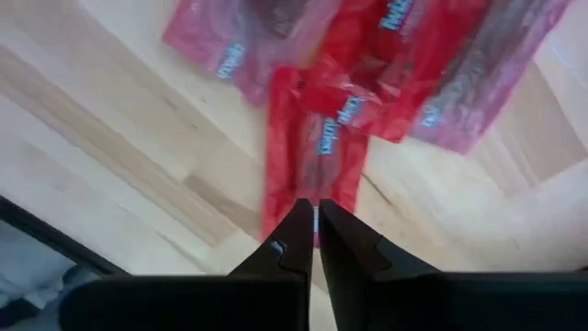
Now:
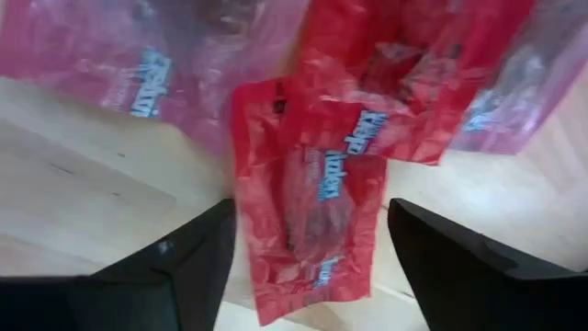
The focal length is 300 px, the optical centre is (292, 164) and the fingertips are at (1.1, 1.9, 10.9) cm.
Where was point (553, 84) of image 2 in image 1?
[488, 101]
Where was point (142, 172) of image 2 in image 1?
[213, 115]
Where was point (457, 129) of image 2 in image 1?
[414, 120]
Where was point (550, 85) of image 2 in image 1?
[486, 102]
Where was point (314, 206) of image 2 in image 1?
[313, 158]
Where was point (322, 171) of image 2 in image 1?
[322, 133]
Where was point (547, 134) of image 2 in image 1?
[491, 144]
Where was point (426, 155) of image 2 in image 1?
[392, 135]
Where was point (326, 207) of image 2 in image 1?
[320, 160]
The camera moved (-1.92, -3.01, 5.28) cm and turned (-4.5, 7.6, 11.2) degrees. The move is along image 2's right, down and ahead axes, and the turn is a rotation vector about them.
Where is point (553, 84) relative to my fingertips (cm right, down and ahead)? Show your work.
Match in image 1: (488, 101)
Lens distortion: small
Corrected for the turn = (488, 101) rotated by (4.5, -7.6, -11.2) degrees = (423, 50)
Shift in x = 423 − 553 = -130 px
Pixels from centre = 423 − 292 = 131 px
Depth = (focal length × move right − pixels from centre × move ahead) / shift = (300 × (-1.92) − 131 × 5.28) / (-130) = (-576 − 691.68) / (-130) = -1267.68 / (-130) = 9.8 cm
Right of the camera = (x − centre x) × depth / focal length = (553 − 292) × 9.8 / 300 = 8.5 cm
Down from the camera = (y − centre y) × depth / focal length = (84 − 164) × 9.8 / 300 = -2.6 cm
Offset = (right, down, depth) − fingertips = (8.5, -2.6, 9.8) − (1.1, 1.9, 10.9) = (7.4, -4.5, -1.1) cm
Between the fingers? no
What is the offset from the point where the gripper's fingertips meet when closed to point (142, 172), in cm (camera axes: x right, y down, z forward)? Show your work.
Match in image 1: (213, 115)
Lens distortion: small
Corrected for the turn = (213, 115) rotated by (4.5, -7.6, -11.2) degrees = (156, 109)
Shift in y = 109 − 172 = -63 px
Pixels from centre = 109 − 164 = -55 px
Depth = (focal length × move down − pixels from centre × move ahead) / shift = (300 × (-3.01) − (-55) × 5.28) / (-63) = (-903 − (-290.4)) / (-63) = -612.6 / (-63) = 9.7 cm
Right of the camera = (x − centre x) × depth / focal length = (142 − 292) × 9.7 / 300 = -4.8 cm
Down from the camera = (y − centre y) × depth / focal length = (172 − 164) × 9.7 / 300 = 0.3 cm
Offset = (right, down, depth) − fingertips = (-4.8, 0.3, 9.7) − (1.1, 1.9, 10.9) = (-5.9, -1.6, -1.2) cm
Between the fingers? no
